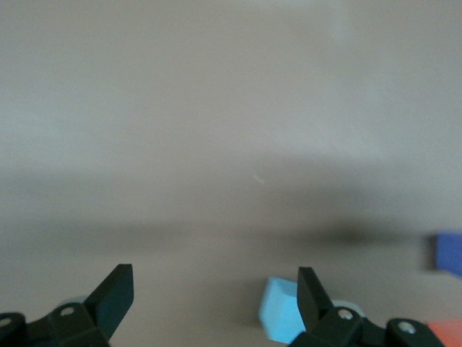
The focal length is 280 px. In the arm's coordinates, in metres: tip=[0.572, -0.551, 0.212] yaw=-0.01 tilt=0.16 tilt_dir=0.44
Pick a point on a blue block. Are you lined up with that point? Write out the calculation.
Blue block: pixel (448, 256)
Going straight down, the gripper lands at: (202, 220)
Offset right in the picture ~ 0.347 m
Offset up in the picture ~ -0.062 m
Picture right, in the arm's axes = (cos(yaw), sin(yaw)) = (cos(-0.01), sin(-0.01)) = (1.000, -0.010)
Picture up, in the arm's axes = (-sin(yaw), cos(yaw)) = (0.010, 1.000)
Move = offset right * picture right + offset up * picture up = 0.347 * (1.000, -0.010) + (-0.062) * (0.010, 1.000) = (0.346, -0.065) m
Goal = tip + move = (0.572, -0.551) + (0.346, -0.065) = (0.918, -0.616) m
Distance to move = sqrt(0.346**2 + (-0.065)**2) = 0.352 m
Lined up (within 0.02 m)? 0.352 >= 0.02, so no
